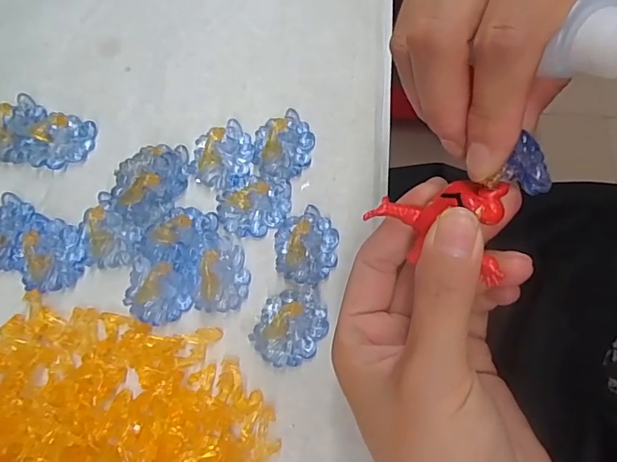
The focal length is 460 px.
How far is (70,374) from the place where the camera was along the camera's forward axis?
0.209 m

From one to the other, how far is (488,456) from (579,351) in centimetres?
13.9

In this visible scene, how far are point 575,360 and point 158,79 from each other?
0.268 m

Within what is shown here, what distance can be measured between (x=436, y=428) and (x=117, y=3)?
28.3 centimetres

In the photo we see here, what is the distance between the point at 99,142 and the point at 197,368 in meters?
0.132

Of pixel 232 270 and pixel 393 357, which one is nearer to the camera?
pixel 393 357

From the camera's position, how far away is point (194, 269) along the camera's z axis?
8.55 inches

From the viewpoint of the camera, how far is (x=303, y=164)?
24.3 centimetres

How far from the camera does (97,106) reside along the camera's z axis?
0.839 feet

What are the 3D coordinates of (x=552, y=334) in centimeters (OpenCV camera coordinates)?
(13.0, 5.5, 24.7)

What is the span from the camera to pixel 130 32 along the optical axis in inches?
10.57

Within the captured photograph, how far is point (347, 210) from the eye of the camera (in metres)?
0.235

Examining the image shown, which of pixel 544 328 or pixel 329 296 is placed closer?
pixel 329 296

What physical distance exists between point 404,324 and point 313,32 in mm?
182

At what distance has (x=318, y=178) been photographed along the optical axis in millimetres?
243

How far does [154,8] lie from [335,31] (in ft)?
0.353

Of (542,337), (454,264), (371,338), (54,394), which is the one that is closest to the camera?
(454,264)

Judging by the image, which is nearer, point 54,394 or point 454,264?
point 454,264

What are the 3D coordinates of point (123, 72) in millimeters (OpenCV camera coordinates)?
(-105, -89, 262)

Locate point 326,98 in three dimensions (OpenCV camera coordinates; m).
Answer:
(0.010, -0.074, 0.258)

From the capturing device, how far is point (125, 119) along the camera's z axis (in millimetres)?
254

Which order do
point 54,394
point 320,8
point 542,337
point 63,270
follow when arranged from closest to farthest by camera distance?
point 54,394 → point 63,270 → point 542,337 → point 320,8

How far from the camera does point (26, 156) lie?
0.235 m
